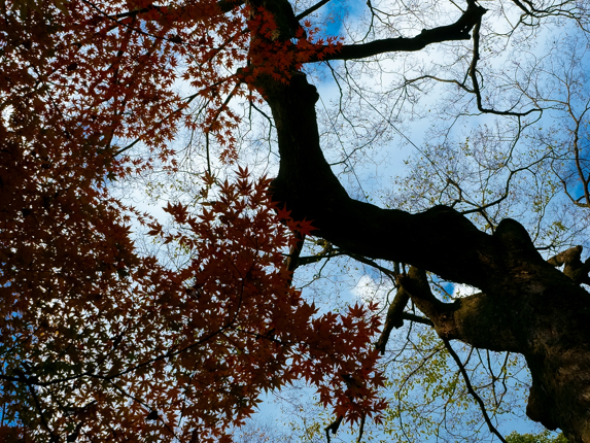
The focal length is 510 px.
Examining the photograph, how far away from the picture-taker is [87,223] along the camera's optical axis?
4409 millimetres

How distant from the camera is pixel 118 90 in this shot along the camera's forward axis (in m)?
5.52

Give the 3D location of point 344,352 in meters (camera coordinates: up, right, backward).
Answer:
(-0.81, 0.33, -3.24)

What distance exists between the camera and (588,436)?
3.07m

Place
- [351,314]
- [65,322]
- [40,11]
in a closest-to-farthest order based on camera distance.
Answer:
[351,314] < [65,322] < [40,11]

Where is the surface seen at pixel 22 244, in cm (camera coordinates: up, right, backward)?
(-15, -195, -405)

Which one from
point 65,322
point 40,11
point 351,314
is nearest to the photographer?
point 351,314

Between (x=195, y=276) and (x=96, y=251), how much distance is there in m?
1.06

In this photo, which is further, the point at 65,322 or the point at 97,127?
the point at 97,127

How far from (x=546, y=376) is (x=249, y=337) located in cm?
217

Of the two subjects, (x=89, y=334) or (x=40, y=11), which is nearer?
(x=89, y=334)

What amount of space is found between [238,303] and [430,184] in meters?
5.59

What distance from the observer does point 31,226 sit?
4.12 meters

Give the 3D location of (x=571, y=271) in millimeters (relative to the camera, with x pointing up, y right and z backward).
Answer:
(-531, 2938, -5125)

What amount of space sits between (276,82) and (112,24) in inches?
64.5

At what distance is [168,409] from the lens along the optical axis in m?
3.64

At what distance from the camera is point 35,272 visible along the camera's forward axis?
4035mm

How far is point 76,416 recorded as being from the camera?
3560mm

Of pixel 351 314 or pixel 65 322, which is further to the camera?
pixel 65 322

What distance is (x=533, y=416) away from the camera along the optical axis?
4.37 metres

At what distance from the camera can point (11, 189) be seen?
4064 millimetres

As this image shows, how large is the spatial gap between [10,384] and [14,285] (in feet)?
2.41

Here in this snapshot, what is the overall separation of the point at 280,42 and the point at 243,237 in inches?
119
